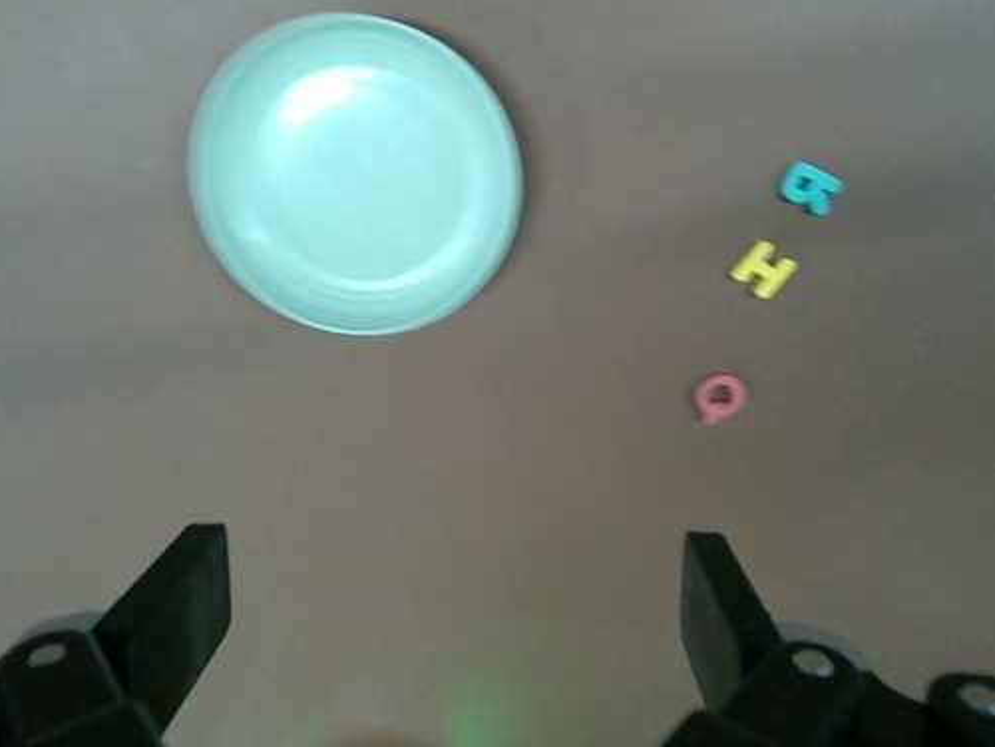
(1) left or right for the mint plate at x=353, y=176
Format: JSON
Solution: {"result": "left"}
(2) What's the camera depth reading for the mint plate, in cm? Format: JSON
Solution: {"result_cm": 49.3}
